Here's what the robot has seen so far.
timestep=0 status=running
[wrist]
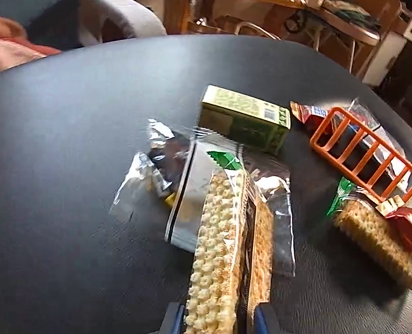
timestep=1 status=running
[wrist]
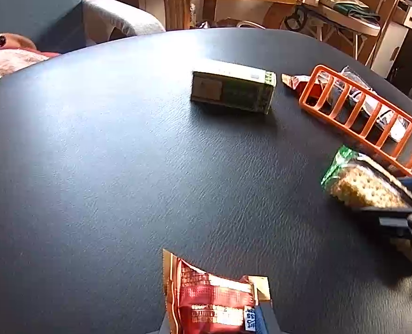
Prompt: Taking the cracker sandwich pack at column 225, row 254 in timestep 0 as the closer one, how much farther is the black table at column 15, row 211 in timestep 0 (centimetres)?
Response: 4.4

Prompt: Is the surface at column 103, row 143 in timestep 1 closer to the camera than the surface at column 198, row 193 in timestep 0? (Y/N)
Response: N

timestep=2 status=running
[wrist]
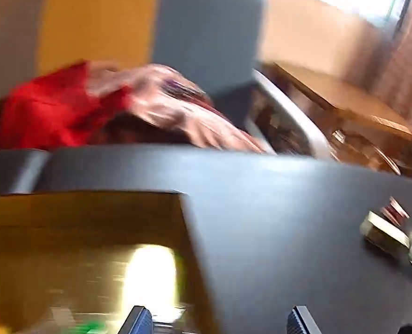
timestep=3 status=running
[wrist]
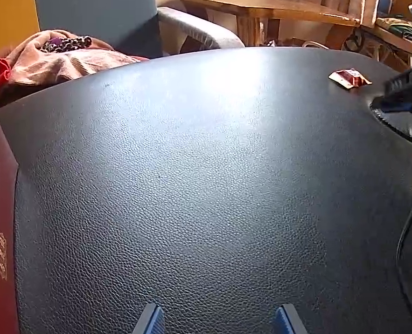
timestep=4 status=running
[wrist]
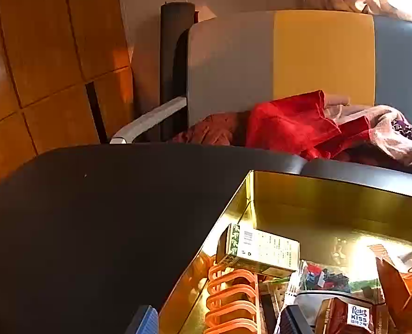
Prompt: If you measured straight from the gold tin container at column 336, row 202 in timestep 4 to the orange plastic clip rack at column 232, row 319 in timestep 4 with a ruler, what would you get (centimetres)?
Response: 23.5

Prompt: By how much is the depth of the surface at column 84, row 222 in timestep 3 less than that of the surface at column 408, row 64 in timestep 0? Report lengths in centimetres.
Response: 154.9

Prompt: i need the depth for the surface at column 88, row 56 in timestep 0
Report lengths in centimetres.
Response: 31.8

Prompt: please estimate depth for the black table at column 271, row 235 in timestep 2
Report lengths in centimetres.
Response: 36.3

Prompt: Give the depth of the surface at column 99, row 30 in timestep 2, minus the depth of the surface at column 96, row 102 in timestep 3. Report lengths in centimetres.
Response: 49.0

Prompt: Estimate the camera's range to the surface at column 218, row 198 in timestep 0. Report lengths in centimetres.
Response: 14.2

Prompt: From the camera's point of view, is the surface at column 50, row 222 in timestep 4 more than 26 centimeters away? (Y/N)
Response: Y

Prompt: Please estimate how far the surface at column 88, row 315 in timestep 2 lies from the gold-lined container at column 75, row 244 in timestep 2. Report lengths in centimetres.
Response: 8.9

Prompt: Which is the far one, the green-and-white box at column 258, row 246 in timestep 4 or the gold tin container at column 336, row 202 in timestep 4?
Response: gold tin container

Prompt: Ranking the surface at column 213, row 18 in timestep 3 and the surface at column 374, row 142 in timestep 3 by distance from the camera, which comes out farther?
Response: surface at column 213, row 18 in timestep 3

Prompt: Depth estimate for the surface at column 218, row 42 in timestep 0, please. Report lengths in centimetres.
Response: 41.1

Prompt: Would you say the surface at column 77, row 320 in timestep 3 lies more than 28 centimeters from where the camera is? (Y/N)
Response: N

